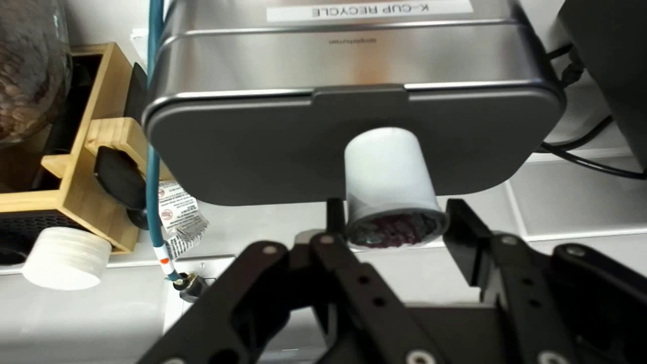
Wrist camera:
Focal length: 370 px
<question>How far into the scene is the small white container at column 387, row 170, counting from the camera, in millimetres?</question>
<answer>Approximately 160 millimetres.</answer>
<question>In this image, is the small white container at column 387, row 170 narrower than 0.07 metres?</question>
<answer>yes</answer>
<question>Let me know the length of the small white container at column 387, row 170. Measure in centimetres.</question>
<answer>Probably 6 centimetres.</answer>
